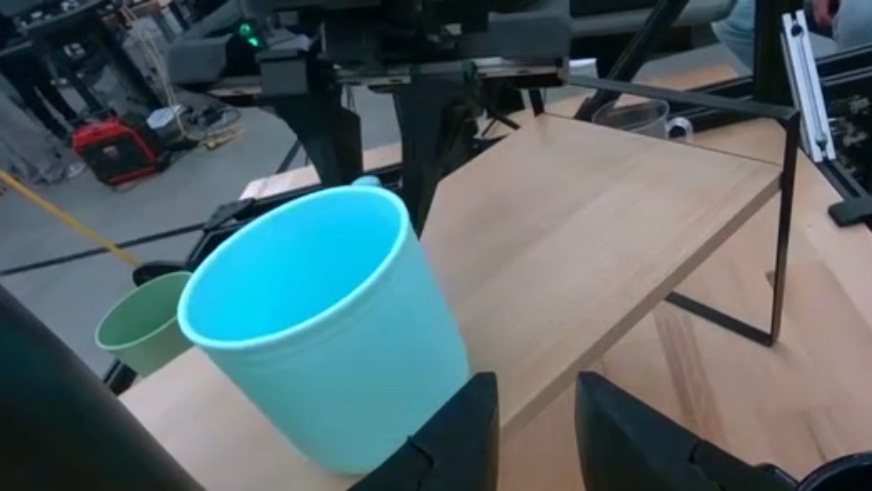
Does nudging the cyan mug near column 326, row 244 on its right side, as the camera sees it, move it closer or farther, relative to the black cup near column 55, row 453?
closer
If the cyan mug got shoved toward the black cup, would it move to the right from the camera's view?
no
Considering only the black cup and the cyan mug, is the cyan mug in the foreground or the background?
the background
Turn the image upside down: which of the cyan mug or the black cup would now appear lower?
the cyan mug
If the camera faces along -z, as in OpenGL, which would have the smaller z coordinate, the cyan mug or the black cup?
the cyan mug
